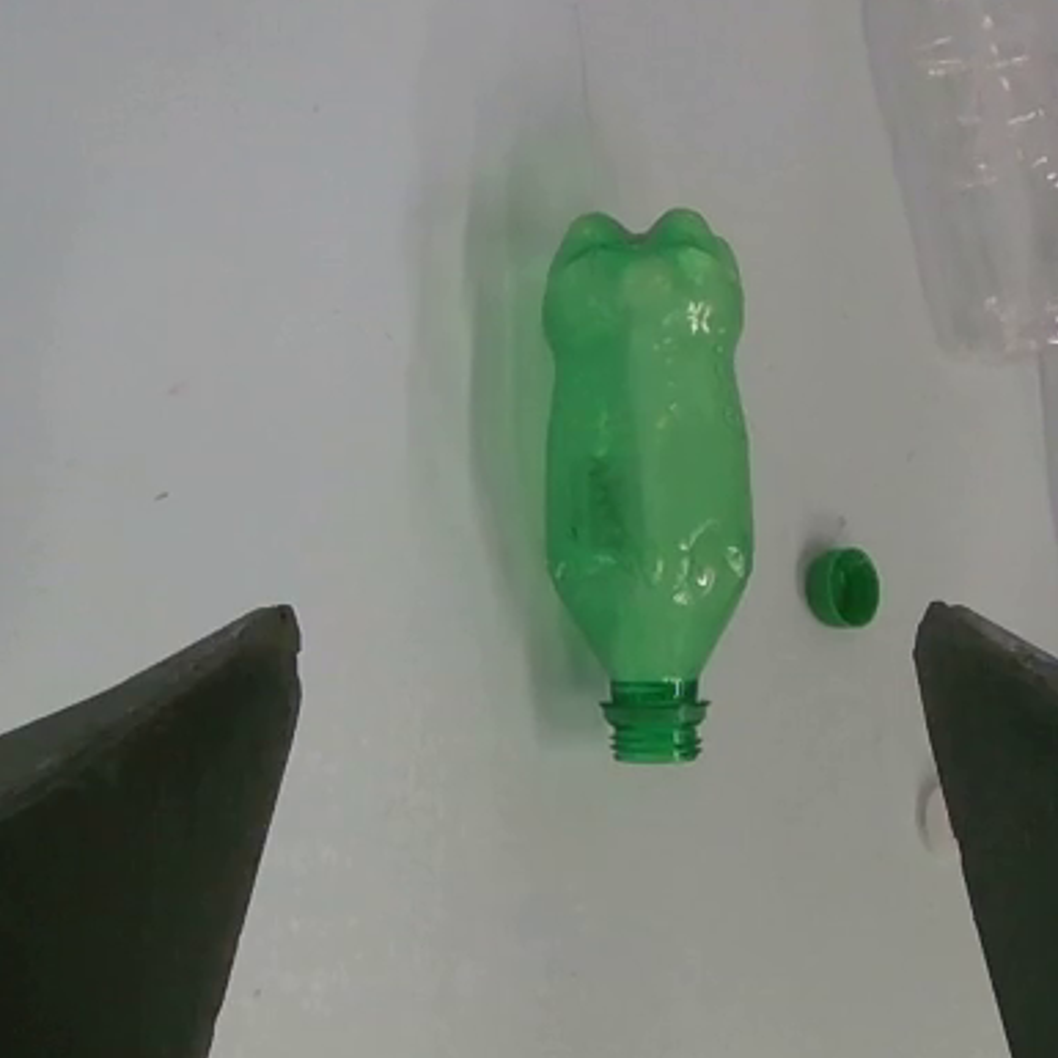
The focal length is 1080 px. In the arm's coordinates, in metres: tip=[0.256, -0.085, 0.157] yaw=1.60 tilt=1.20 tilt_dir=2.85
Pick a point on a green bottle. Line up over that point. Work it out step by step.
Green bottle: pixel (647, 441)
Spot straight below the gripper: (236, 675)
Offset right in the picture ~ 0.097 m
Offset up in the picture ~ 0.065 m
Picture right, in the arm's axes = (cos(yaw), sin(yaw)) = (cos(1.60), sin(1.60)) = (-0.029, 1.000)
Picture up, in the arm's axes = (-sin(yaw), cos(yaw)) = (-1.000, -0.029)
Move = offset right * picture right + offset up * picture up = 0.097 * (-0.029, 1.000) + 0.065 * (-1.000, -0.029) = (-0.068, 0.095) m
Target = tip + move = (0.256, -0.085) + (-0.068, 0.095) = (0.188, 0.010) m
Distance to move = sqrt((-0.068)**2 + 0.095**2) = 0.117 m
Lined up before moving (within 0.02 m)? 0.117 >= 0.02, so no
